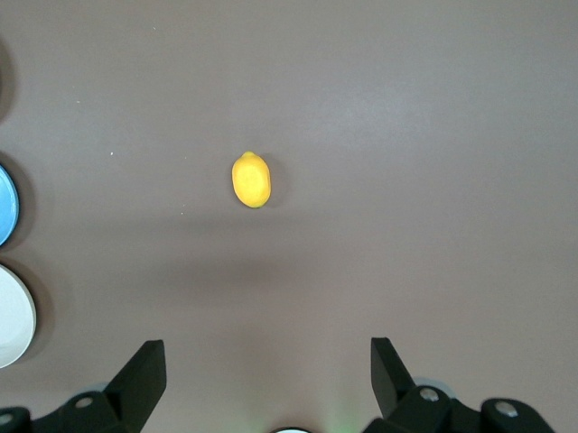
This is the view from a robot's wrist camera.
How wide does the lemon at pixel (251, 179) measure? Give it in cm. About 5.8cm.
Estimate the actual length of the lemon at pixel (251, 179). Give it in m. About 0.087m.
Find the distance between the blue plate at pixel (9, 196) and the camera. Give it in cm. About 61.9cm.
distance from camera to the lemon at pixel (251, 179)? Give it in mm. About 543mm.
